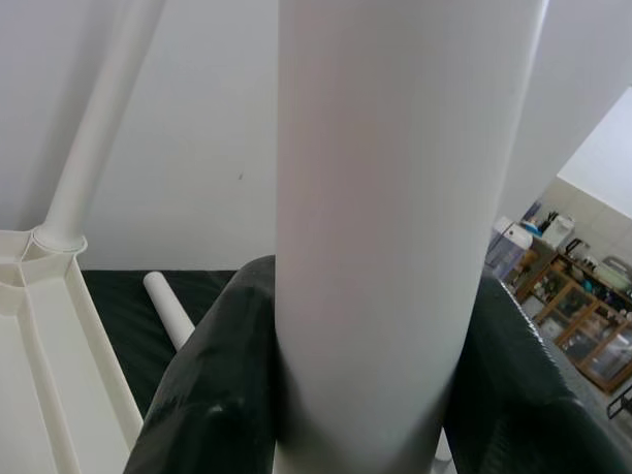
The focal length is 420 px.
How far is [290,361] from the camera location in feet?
0.205

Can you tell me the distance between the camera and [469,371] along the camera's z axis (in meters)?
0.061

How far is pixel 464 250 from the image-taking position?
56 mm

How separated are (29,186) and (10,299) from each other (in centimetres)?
14.8

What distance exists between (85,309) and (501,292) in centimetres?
45.6

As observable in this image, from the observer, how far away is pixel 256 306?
0.065 metres

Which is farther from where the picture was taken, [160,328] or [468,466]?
[160,328]

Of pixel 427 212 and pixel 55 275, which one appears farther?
pixel 55 275

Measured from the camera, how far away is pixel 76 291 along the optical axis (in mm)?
441

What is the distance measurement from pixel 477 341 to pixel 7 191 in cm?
56.1

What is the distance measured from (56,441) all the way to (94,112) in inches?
11.90

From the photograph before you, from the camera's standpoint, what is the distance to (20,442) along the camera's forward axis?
1.066ft

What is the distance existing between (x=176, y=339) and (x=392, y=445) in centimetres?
46.5

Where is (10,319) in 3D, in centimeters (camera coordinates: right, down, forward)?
(-29.7, 8.0, 39.9)

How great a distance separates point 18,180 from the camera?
1.550ft

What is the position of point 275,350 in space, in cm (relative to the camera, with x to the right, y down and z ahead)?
(-0.6, 1.8, 6.5)

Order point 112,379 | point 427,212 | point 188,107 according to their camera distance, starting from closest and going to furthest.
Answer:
point 427,212
point 112,379
point 188,107

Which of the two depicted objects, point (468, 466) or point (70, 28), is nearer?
point (468, 466)

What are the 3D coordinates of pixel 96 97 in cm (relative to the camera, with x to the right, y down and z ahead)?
(-21.7, -13.8, 40.7)

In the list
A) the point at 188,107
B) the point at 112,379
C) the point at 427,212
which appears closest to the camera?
the point at 427,212

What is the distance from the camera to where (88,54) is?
439 millimetres

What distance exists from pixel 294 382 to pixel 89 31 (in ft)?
1.615

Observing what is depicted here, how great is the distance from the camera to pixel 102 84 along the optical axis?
1.316 feet
